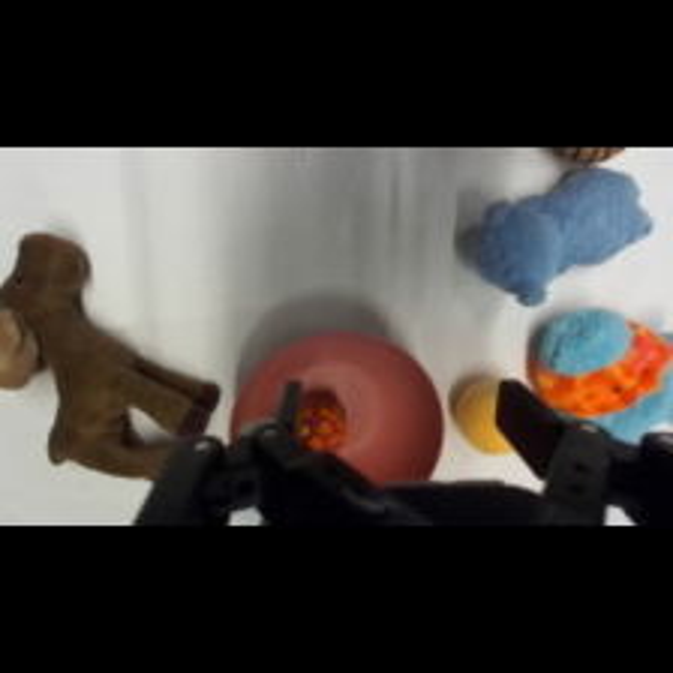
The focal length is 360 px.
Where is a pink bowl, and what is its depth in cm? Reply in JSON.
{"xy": [395, 407], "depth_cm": 34.3}
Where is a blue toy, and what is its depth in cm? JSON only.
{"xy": [593, 214], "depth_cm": 28.7}
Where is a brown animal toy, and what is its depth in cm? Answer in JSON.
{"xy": [43, 322], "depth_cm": 27.2}
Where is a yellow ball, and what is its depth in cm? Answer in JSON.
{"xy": [476, 413], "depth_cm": 32.5}
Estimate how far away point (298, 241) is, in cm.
32.0
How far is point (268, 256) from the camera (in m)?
0.32
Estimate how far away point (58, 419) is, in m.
0.29
